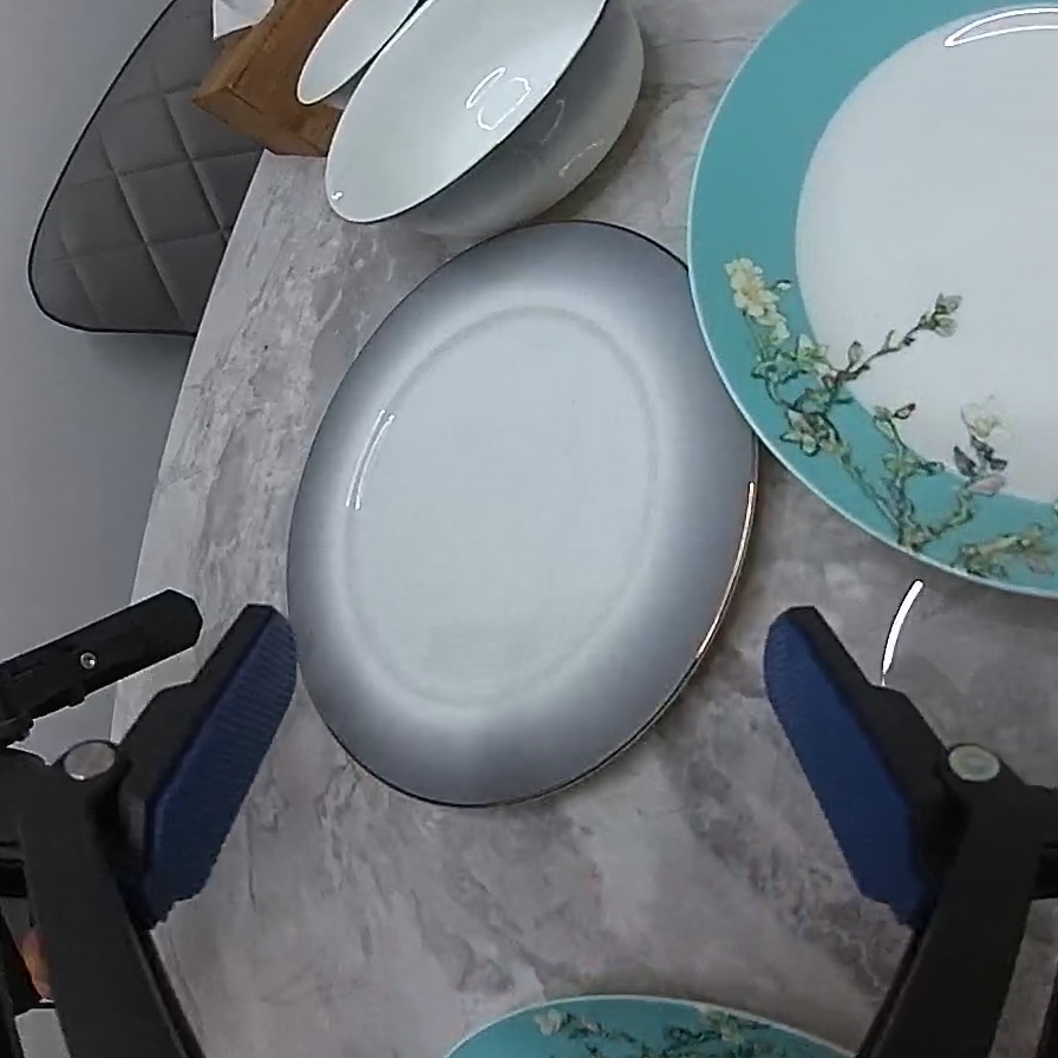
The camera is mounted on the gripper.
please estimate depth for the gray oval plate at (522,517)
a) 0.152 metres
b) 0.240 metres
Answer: b
